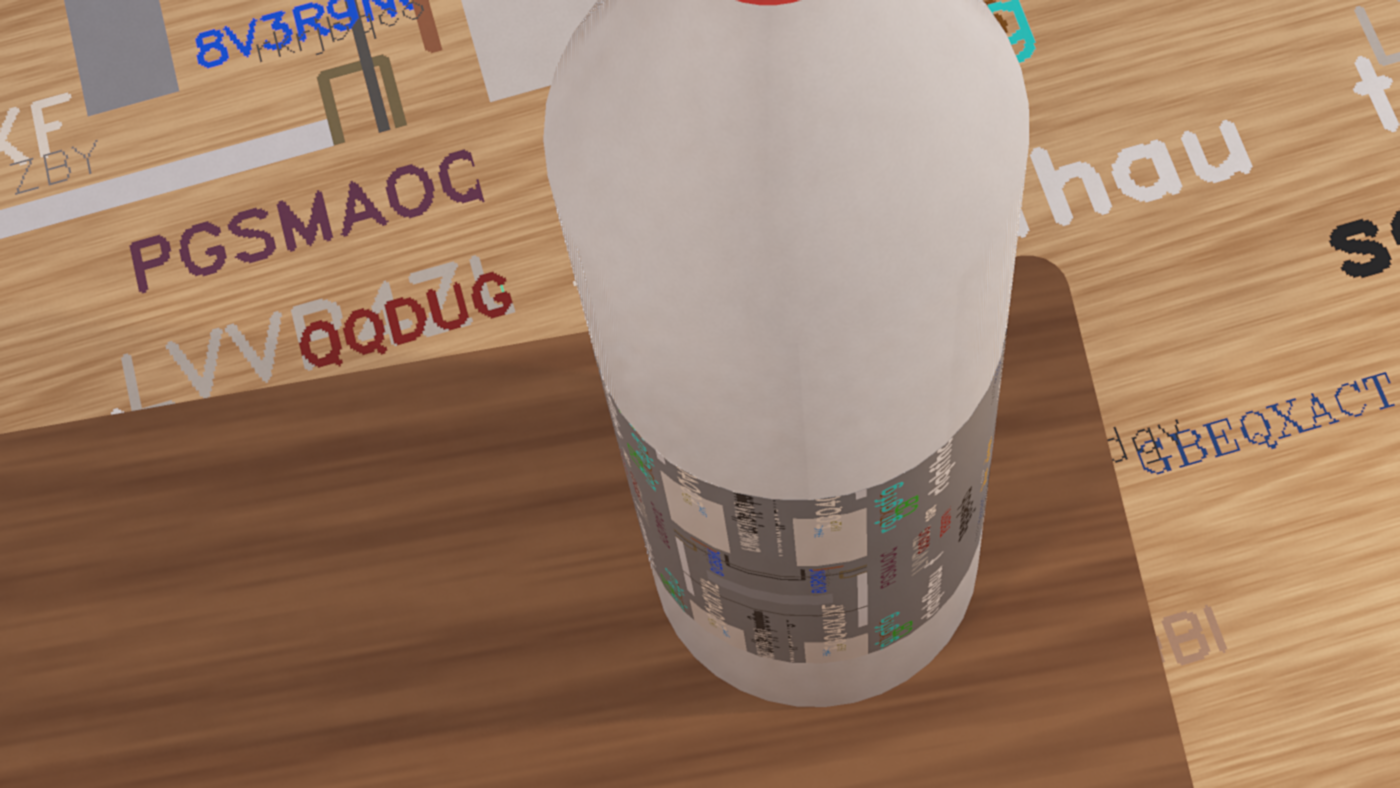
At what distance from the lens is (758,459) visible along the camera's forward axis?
1.535ft

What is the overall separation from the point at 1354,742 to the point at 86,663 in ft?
1.105

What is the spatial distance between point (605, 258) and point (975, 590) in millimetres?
247

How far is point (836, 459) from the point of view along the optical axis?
46.8 centimetres

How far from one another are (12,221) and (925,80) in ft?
1.276

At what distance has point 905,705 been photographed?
62.7cm

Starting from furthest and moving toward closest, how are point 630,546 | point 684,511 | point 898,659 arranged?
point 630,546 → point 898,659 → point 684,511

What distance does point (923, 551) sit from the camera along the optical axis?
54.1 centimetres

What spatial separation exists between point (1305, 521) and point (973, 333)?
8.83 inches

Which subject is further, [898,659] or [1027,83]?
[1027,83]

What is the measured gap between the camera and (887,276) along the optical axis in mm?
410

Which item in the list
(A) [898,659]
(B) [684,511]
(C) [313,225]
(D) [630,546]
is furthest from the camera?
(C) [313,225]

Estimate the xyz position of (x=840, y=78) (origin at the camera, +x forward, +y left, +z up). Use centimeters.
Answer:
(38.4, -2.3, 5.1)

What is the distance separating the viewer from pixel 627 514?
0.653 metres

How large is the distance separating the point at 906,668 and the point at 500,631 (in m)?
0.110

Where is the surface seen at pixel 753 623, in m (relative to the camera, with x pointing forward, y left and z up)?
(0.569, -0.013, -0.055)

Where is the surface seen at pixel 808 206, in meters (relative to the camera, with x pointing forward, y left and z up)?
(0.397, -0.018, 0.031)

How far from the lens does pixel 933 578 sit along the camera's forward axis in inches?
22.27

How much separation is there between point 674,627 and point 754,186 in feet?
0.850

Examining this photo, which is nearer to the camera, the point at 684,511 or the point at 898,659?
the point at 684,511

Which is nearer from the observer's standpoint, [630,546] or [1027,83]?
[630,546]

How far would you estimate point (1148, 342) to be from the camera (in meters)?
0.664

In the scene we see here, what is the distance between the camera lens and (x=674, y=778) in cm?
62.4
